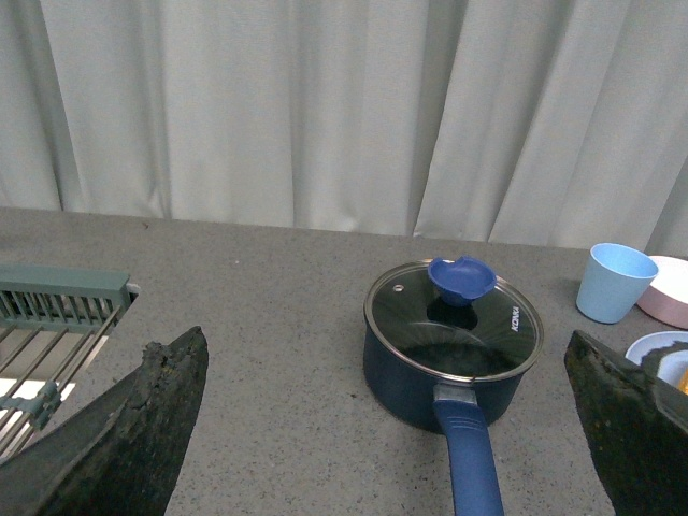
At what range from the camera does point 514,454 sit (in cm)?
38.4

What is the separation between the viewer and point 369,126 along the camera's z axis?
60.3cm

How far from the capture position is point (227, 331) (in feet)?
1.618

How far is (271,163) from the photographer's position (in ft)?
2.113

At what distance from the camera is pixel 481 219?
69.6 cm

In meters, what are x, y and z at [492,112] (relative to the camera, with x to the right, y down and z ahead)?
(0.208, -0.212, 0.595)

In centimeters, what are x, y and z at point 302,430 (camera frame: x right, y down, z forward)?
(-3.7, 15.1, 38.9)

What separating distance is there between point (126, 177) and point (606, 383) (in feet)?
2.387

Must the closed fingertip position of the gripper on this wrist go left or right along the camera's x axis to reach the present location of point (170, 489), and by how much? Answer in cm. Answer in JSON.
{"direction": "left", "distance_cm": 4.4}

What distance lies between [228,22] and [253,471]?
20.51 inches

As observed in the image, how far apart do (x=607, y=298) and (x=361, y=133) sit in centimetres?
38.9

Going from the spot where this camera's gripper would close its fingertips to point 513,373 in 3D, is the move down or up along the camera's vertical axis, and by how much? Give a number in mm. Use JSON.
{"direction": "down", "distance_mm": 71}

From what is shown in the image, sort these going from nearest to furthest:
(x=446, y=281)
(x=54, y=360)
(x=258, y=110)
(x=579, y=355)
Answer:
(x=579, y=355) → (x=446, y=281) → (x=54, y=360) → (x=258, y=110)

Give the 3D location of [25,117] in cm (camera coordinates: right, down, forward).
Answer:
(-46.8, -21.6, 62.6)

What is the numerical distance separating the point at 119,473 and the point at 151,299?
51.4cm

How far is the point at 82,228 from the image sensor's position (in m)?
0.672

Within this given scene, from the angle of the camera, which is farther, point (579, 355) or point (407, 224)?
point (407, 224)

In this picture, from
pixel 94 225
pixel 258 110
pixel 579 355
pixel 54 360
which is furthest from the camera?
pixel 94 225

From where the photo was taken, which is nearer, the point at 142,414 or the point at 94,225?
the point at 142,414

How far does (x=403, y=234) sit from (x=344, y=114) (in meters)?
0.216

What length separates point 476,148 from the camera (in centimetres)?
61.6

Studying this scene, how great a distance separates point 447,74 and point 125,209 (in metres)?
0.545

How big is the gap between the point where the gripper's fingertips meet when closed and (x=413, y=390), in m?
0.286

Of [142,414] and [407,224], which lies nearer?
[142,414]

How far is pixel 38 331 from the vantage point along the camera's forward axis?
56.4 cm

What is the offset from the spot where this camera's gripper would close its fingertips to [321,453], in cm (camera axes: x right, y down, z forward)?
(-2.9, 14.6, 27.0)

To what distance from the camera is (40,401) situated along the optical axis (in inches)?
17.05
